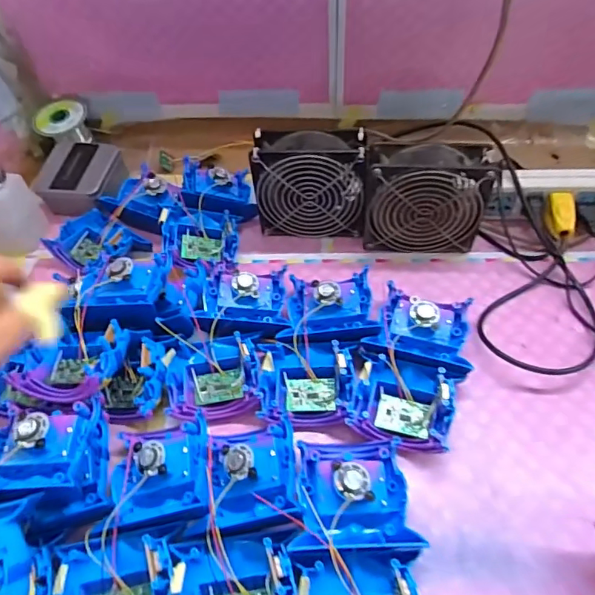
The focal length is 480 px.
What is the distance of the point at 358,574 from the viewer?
0.345 metres

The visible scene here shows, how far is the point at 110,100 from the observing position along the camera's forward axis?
0.668m

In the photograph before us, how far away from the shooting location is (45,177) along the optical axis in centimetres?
59.5

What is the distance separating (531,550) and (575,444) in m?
0.098

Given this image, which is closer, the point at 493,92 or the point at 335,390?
the point at 335,390

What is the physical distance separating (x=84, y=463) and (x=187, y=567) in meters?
0.115

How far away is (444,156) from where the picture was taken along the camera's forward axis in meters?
0.464

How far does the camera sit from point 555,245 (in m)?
0.506

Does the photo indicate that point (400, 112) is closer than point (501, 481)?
No

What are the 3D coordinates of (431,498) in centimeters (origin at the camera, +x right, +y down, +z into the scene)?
(10.7, 16.1, 38.5)

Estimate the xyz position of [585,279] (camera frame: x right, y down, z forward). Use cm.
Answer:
(29.5, -1.9, 49.5)

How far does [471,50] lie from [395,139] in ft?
0.440

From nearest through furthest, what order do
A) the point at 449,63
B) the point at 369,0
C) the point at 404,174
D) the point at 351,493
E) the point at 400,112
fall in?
the point at 351,493
the point at 404,174
the point at 369,0
the point at 449,63
the point at 400,112

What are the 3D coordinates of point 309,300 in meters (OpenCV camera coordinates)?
(0.012, 0.003, 0.475)

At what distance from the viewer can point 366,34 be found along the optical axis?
1.844 feet

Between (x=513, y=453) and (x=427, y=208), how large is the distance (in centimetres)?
24.2

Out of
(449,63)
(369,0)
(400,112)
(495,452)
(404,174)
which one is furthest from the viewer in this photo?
(400,112)

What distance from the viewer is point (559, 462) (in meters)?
0.395

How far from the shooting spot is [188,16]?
0.564 metres

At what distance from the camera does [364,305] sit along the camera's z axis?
0.473 metres

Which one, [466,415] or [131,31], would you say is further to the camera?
[131,31]

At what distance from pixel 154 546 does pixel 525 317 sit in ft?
1.289

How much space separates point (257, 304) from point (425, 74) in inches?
14.85
